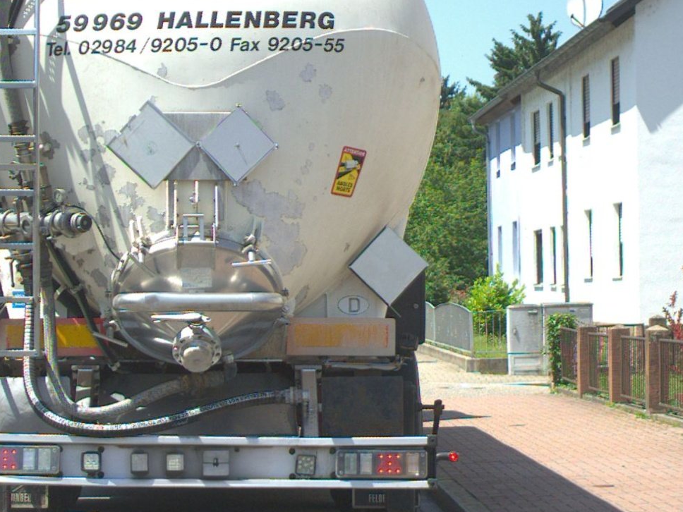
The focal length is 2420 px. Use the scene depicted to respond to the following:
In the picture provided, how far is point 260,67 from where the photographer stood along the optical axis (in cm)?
1158

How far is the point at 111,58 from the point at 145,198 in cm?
69

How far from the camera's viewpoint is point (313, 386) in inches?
476

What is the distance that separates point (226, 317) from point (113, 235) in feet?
2.57

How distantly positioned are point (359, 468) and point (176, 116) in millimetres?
1881

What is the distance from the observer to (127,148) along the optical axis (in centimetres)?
1143

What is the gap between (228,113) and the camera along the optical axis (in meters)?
11.5

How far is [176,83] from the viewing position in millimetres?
11557

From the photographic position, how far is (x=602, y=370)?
2852cm

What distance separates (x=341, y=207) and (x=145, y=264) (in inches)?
39.7

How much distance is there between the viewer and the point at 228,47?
11.5 m

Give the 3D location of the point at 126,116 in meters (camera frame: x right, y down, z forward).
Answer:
(-1.03, -0.67, 11.58)

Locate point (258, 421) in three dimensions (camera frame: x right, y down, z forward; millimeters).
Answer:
(-411, 814, 11963)

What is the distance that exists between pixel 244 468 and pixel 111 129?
5.71ft

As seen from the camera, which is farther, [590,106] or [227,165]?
[590,106]

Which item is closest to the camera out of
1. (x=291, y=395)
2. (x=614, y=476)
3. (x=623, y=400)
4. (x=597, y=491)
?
(x=291, y=395)

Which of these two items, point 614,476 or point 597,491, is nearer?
point 597,491

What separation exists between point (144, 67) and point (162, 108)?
0.23 meters

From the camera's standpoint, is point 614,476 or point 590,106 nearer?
point 614,476

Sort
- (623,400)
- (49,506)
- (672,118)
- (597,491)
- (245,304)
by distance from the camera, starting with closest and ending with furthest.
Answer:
(245,304) → (49,506) → (597,491) → (623,400) → (672,118)

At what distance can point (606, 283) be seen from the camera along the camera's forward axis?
49.3 metres

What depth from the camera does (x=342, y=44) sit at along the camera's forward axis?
11678 mm

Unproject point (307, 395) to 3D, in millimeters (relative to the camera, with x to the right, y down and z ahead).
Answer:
(-171, 697, 12119)
